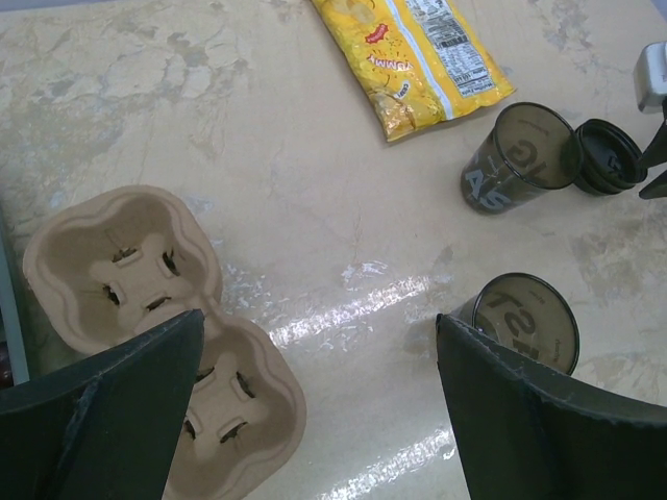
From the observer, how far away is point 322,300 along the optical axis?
0.367 metres

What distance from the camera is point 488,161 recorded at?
36.8 centimetres

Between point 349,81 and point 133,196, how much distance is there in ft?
0.903

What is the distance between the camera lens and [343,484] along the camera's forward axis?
0.324m

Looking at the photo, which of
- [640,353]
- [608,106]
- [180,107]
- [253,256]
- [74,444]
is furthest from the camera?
[608,106]

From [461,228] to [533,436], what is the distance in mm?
365

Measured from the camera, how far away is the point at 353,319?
1.208ft

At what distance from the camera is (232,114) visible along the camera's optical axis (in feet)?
1.333

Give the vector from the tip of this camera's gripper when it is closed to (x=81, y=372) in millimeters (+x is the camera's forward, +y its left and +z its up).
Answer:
(-61, 48, -1)

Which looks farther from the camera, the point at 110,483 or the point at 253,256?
the point at 253,256

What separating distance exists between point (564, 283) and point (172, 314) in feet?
1.264

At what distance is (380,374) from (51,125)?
1.216 ft

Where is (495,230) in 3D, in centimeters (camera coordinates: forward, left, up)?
(43.1, -16.5, 2.4)

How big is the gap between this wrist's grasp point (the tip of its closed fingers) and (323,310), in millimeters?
218

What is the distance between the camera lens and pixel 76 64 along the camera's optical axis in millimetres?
386

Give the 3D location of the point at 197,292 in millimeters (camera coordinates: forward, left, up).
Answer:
(278, 98, -27)

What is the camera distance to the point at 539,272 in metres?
0.427

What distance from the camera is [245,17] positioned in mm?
447

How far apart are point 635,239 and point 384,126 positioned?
32.5 centimetres

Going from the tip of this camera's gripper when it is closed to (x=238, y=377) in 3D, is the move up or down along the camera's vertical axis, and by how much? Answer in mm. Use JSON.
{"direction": "down", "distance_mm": 66}

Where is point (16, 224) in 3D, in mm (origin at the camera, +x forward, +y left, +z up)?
(331, 267, 24)

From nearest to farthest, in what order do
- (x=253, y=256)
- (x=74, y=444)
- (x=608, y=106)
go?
1. (x=74, y=444)
2. (x=253, y=256)
3. (x=608, y=106)

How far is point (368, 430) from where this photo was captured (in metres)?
0.341

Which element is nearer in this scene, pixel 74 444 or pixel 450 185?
pixel 74 444

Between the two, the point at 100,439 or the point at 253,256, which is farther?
the point at 253,256

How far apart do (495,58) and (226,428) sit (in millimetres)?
517

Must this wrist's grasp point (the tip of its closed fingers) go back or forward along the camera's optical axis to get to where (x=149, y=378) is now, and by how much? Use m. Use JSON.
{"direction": "back", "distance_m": 0.044}
